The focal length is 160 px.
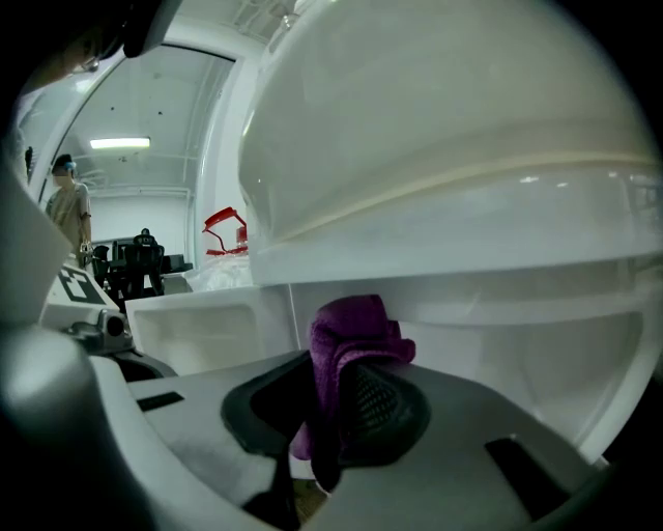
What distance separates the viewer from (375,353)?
8.4 centimetres

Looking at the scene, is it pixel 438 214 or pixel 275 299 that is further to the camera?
pixel 275 299

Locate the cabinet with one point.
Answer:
(518, 341)

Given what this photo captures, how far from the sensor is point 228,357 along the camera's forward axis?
0.519 ft

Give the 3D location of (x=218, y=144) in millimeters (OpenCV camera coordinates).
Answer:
(-608, -656, 597)

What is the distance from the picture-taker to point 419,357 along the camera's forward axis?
0.213 meters

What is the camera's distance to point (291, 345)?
13.7 cm

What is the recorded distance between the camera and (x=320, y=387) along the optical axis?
0.086 metres

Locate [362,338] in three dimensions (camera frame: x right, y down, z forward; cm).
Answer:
(1.8, 4.4, 9.0)

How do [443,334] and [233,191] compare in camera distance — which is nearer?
[443,334]

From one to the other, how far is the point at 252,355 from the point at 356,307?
0.476ft

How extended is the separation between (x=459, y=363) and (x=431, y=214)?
27.4cm

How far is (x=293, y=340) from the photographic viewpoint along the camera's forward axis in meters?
0.137

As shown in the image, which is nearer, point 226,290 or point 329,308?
point 329,308

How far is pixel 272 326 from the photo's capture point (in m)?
0.136

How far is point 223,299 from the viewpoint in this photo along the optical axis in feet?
0.453

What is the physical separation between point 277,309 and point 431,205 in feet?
0.448

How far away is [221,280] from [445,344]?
0.382 metres
